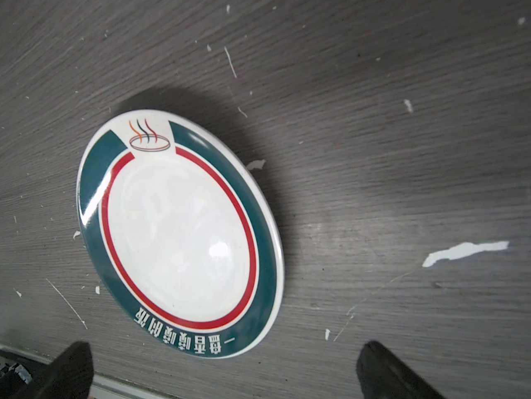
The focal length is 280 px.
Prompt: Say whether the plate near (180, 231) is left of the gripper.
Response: yes

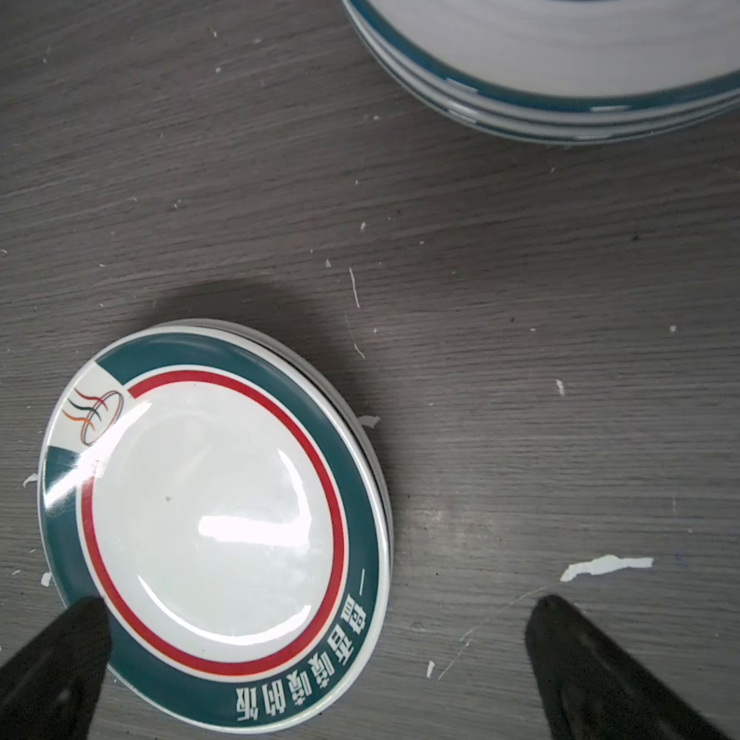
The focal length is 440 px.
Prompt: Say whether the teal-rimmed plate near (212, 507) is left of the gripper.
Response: yes

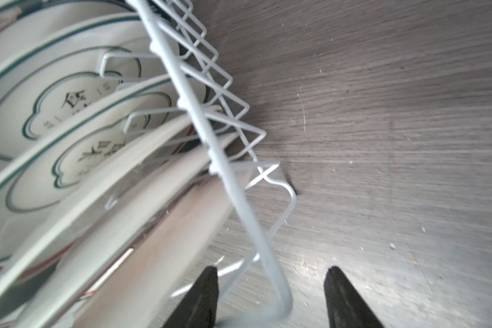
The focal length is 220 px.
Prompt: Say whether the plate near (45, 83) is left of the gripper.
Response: yes

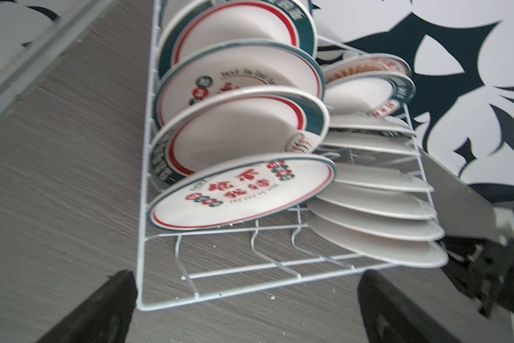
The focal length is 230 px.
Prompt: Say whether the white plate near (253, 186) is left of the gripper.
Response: no

